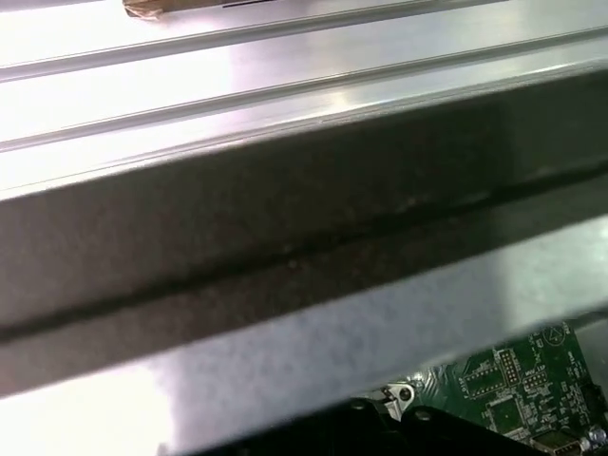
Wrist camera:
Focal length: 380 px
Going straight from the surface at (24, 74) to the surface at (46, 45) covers 0.8 inches.
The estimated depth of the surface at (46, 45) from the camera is 7.8 inches.
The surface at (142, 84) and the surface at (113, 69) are 0.7 inches apart.
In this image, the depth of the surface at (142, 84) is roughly 8.0 inches.
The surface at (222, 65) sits 8.3 inches from the camera.
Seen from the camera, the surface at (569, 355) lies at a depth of 7.4 inches.
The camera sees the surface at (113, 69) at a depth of 7.9 inches.
